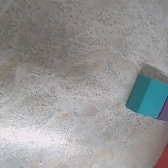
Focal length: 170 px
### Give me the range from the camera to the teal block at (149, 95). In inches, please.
approx. 5.7 inches

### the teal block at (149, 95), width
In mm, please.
approx. 32 millimetres

